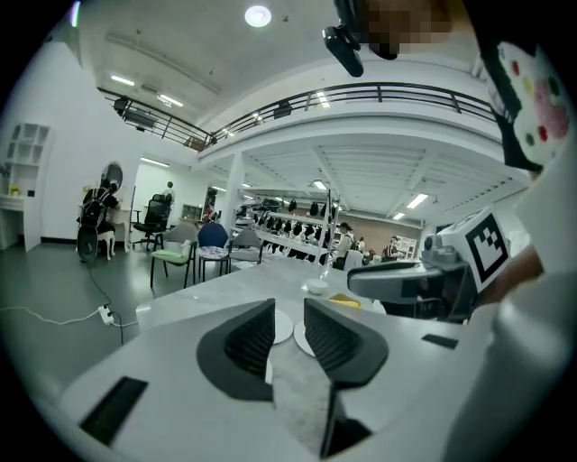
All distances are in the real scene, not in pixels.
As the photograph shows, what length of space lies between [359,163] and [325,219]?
5.775 ft

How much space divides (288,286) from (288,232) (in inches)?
77.81

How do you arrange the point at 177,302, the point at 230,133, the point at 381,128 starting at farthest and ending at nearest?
the point at 230,133, the point at 381,128, the point at 177,302

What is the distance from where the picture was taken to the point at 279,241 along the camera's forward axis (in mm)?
2026

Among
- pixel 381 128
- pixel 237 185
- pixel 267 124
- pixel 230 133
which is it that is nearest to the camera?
pixel 381 128

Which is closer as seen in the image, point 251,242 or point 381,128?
point 381,128

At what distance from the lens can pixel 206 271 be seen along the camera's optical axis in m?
1.972

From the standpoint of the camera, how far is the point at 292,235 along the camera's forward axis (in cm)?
254.4

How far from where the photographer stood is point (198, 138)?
3391 mm

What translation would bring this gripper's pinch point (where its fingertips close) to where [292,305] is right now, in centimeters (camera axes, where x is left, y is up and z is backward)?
(-0.7, -22.3, -35.6)

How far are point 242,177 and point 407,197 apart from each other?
414.1 centimetres

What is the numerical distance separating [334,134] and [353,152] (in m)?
0.850

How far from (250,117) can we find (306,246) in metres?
3.638

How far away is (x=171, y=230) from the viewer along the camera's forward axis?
4.450 feet

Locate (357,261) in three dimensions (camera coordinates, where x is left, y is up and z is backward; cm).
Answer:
(-101.5, -44.5, -184.6)

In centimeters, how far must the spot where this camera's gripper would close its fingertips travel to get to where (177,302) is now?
42.6

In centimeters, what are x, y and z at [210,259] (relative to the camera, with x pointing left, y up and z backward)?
(93.7, -34.1, -148.1)

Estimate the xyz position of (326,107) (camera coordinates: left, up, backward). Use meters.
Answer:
(-0.532, 1.718, -1.461)

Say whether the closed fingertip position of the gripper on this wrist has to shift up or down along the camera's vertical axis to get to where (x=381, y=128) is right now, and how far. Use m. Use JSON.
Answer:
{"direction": "up", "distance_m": 1.279}

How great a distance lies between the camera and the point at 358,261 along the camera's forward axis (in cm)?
183.9

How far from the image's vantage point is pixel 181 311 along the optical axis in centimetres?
28.3

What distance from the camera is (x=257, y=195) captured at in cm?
298.1

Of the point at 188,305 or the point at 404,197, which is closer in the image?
the point at 188,305

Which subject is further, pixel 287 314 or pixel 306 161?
pixel 306 161

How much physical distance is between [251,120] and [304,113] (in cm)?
204.7

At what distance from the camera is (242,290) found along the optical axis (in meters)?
0.500

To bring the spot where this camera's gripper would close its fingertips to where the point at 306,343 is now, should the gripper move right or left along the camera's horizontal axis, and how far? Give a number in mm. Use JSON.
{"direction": "right", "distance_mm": 36}
